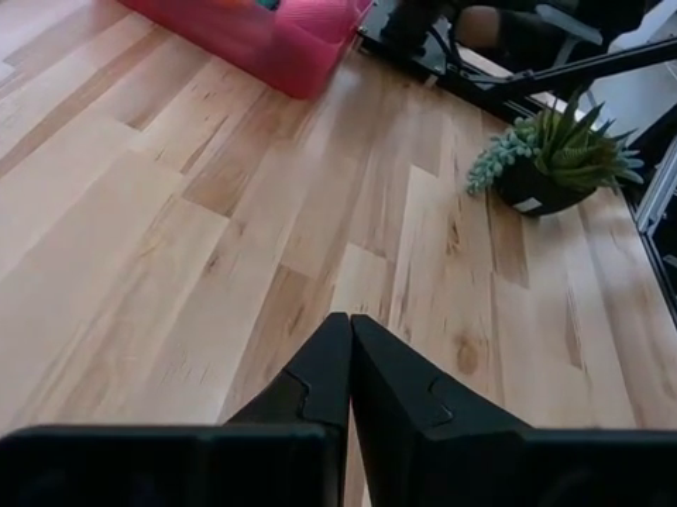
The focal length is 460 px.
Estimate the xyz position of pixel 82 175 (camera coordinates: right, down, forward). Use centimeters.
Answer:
(-17.0, -5.2, 29.4)

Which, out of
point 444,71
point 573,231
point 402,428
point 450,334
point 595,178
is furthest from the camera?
point 444,71

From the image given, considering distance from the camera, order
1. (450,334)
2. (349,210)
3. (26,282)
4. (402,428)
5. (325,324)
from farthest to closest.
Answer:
(349,210)
(450,334)
(26,282)
(325,324)
(402,428)

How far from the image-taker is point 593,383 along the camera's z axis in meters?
0.38

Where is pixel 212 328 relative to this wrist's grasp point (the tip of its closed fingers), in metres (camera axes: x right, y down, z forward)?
(-0.080, 0.025, 0.158)

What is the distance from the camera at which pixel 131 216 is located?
29.1cm

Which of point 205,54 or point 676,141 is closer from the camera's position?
point 205,54

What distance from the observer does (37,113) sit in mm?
310

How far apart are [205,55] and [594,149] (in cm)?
37.4

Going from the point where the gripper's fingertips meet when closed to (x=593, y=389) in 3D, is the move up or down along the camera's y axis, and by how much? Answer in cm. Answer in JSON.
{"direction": "down", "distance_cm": 9.0}

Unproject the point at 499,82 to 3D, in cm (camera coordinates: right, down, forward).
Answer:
(21.1, -22.5, 61.2)

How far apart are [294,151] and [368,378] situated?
0.34m

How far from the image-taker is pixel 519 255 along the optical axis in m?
0.45

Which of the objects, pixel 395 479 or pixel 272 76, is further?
pixel 272 76

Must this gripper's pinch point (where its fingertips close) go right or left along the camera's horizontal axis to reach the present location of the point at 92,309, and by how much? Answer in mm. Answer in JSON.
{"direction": "left", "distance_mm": 140}

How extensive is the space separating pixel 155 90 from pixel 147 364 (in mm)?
244

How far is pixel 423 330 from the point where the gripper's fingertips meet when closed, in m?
0.24

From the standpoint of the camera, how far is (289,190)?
1.208 feet

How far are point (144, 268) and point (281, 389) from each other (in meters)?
0.23

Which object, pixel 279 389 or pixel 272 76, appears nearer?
pixel 279 389

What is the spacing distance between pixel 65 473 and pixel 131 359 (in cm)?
22.7

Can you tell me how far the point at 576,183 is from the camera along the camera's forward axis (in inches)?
17.23

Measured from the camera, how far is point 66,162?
0.29 metres

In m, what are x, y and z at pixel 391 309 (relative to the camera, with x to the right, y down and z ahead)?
(0.038, 0.041, 0.336)

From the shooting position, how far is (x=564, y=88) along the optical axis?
0.60m

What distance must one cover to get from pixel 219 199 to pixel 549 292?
0.31 m

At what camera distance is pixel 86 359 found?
22.7cm
